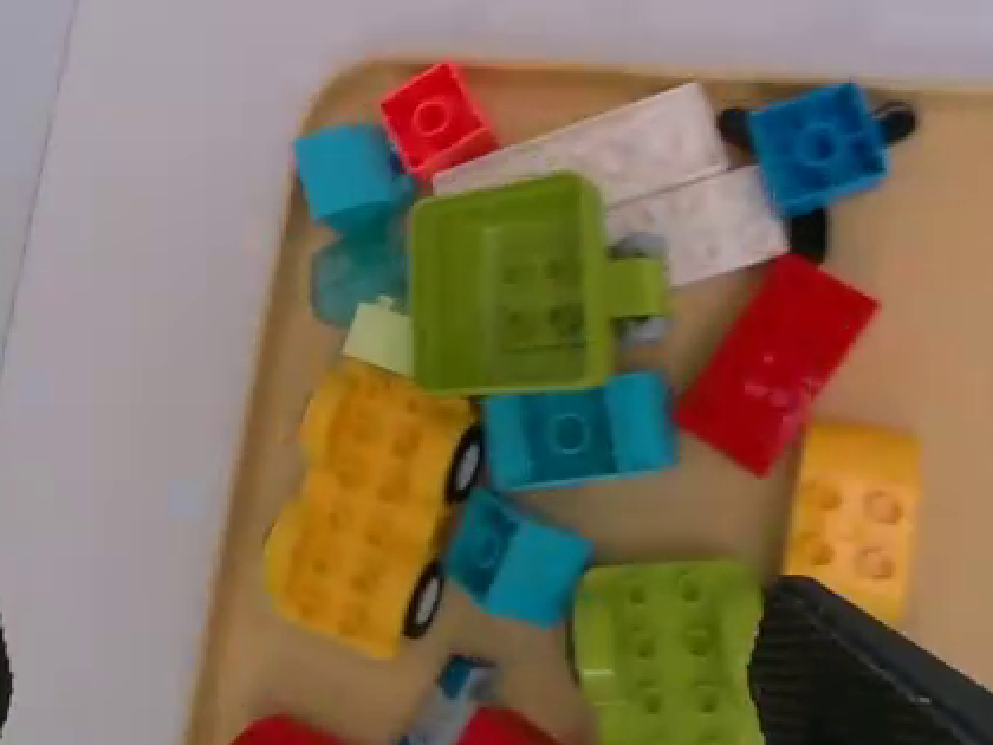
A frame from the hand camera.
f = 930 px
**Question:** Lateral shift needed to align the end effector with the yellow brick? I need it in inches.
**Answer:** Right by 5.5 inches.

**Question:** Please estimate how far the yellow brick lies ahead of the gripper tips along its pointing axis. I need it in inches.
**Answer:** 5.7 inches.

